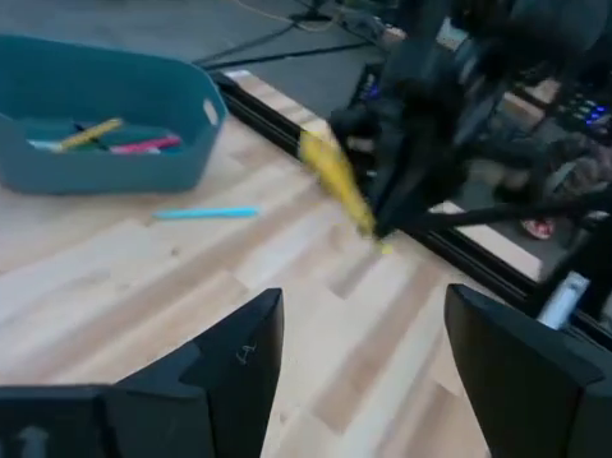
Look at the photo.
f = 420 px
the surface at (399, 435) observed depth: 42.3cm.
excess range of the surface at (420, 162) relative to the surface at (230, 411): 24.7cm.
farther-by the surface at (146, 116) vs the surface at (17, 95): 10.0cm.
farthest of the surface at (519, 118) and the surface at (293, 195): The surface at (519, 118).
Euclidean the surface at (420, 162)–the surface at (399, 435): 28.9cm.
